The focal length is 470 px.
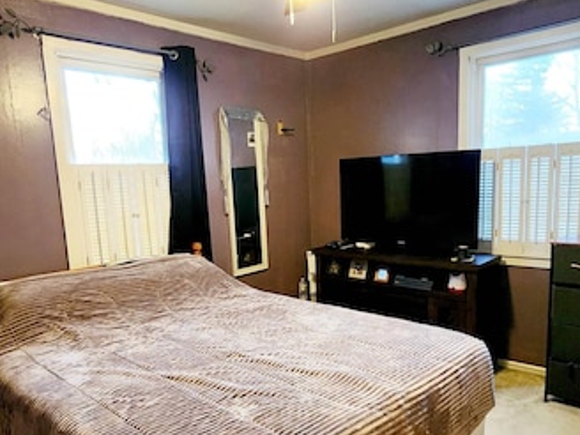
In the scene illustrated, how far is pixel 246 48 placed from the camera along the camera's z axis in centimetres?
402

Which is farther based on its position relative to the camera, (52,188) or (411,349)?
(52,188)

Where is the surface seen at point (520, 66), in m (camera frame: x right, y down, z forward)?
(1.58, -1.01, 3.47)

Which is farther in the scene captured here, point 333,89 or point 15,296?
point 333,89

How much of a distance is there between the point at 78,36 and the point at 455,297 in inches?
117

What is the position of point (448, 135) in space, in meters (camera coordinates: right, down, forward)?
(1.19, -0.60, 3.74)

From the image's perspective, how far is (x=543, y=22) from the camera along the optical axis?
330 centimetres

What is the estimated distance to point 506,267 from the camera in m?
3.55

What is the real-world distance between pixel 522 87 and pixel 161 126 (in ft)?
8.31

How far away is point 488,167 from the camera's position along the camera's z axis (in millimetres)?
3571

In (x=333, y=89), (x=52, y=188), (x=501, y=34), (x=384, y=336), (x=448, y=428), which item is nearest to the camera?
(x=448, y=428)

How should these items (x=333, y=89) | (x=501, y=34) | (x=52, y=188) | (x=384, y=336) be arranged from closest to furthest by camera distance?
(x=384, y=336) < (x=52, y=188) < (x=501, y=34) < (x=333, y=89)

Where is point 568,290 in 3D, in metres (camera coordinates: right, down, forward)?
(1.66, 0.46, 2.87)

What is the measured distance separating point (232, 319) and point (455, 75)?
2.47 meters

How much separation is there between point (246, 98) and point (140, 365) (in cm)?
264

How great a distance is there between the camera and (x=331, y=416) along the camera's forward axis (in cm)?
146

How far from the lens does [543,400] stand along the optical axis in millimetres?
2986

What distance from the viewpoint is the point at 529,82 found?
136 inches

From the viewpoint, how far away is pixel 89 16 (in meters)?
3.04

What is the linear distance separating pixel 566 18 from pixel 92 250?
336 centimetres

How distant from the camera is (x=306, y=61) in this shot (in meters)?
4.55

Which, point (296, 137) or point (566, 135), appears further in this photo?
point (296, 137)

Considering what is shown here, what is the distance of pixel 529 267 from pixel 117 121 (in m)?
3.05
